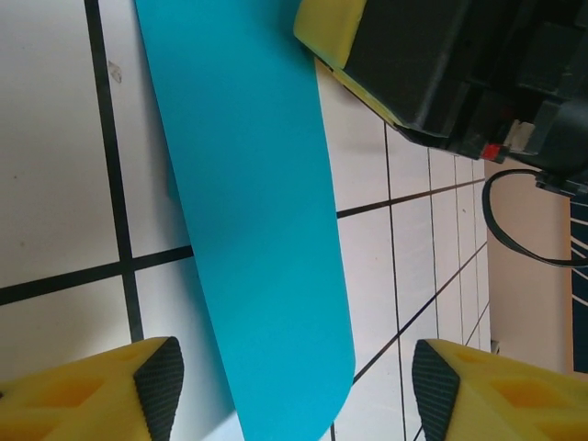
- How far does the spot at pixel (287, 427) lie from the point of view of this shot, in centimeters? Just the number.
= 16.2
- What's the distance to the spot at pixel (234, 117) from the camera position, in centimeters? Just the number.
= 13.8
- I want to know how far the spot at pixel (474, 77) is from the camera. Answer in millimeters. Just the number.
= 130
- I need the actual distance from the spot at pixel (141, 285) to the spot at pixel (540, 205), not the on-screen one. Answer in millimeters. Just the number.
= 683
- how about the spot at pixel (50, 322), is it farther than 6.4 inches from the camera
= no
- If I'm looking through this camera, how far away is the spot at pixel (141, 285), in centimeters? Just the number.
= 11.0
